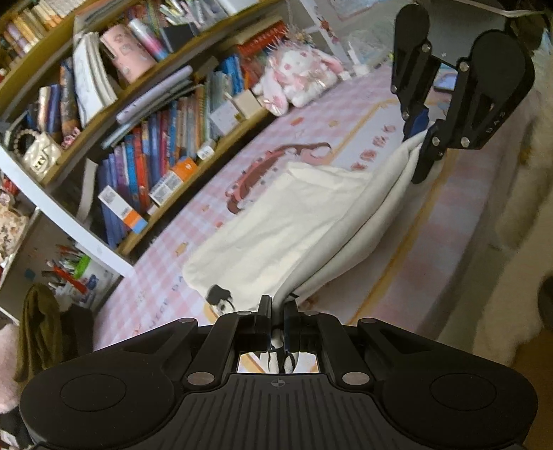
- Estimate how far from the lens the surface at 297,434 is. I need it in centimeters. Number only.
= 4
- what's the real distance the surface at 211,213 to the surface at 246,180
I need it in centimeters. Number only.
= 10
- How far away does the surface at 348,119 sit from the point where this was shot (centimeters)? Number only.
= 50
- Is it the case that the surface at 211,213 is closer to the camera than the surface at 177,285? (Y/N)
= N.
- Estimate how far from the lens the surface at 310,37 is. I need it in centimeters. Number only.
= 72
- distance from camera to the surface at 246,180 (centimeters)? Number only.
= 55
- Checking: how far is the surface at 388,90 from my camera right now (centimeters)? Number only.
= 50
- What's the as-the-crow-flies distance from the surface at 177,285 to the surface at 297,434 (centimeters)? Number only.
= 44
